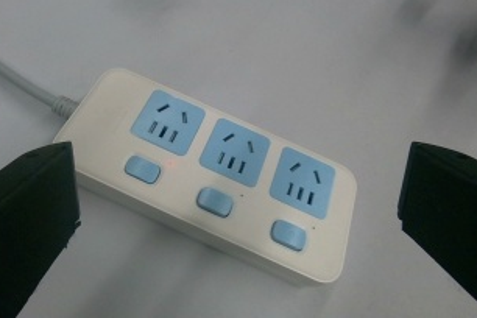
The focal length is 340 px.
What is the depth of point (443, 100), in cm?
28.5
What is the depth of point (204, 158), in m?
0.189
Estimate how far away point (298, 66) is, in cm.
27.3
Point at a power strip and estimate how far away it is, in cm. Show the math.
Pixel: (254, 195)
Opposite edges: (74, 115), (346, 236)
Size in the image = sqrt((346 - 74)**2 + (236 - 115)**2) = 298 px
Real size ~ 16.3 cm
Depth = focal length * real size / size in the image = 340 * 16.3 / 298 = 18.6 cm
